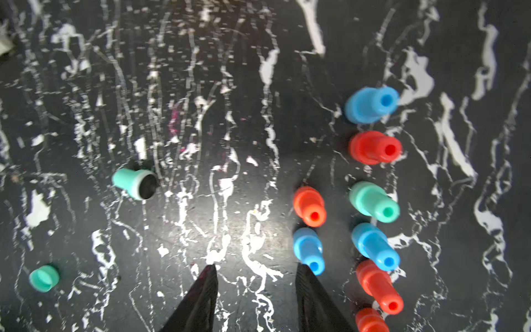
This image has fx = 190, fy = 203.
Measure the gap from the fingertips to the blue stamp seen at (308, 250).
75 mm away.

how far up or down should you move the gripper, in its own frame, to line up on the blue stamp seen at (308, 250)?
You'd move 40 mm down.

